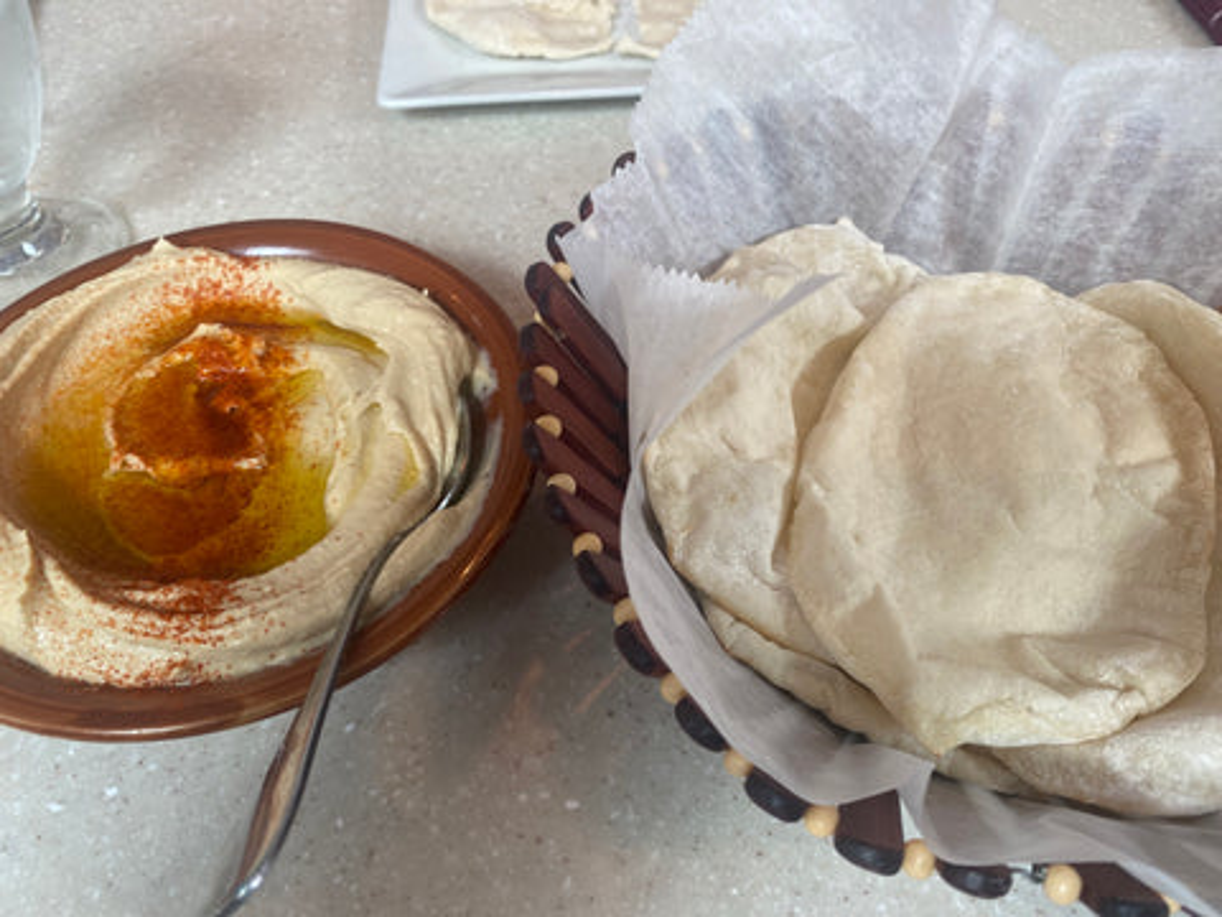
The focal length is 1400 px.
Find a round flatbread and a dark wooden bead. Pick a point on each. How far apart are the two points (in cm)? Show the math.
Round flatbread: pixel (767, 421), depth ≈ 50.3 cm
Dark wooden bead: pixel (871, 834), depth ≈ 39.1 cm
Offset across the image ≈ 11.9 cm
Depth offset = 50.3 - 39.1 = 11.2 cm
Straight-line distance = √(offset across the image² + depth offset²) = √(11.9² + 11.2²) = 16.3 cm
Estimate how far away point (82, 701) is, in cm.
48.6
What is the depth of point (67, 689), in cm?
49.5
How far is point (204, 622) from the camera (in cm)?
51.0
